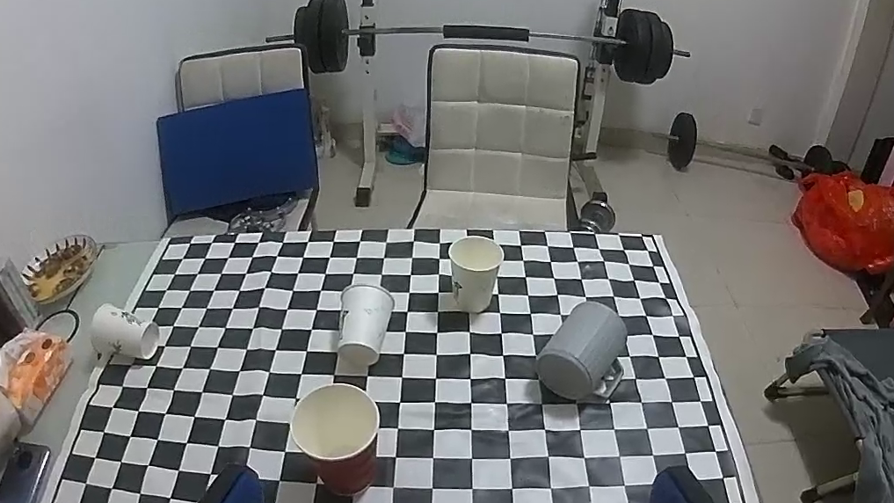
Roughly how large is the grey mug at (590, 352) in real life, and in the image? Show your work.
True size ≈ 12.7 cm
Opposite edges: (559, 396), (617, 315)
Size in the image = √((617 − 559)² + (396 − 315)²) = 100 px
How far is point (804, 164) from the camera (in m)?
2.52
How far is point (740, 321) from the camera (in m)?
1.82
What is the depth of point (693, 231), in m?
2.19
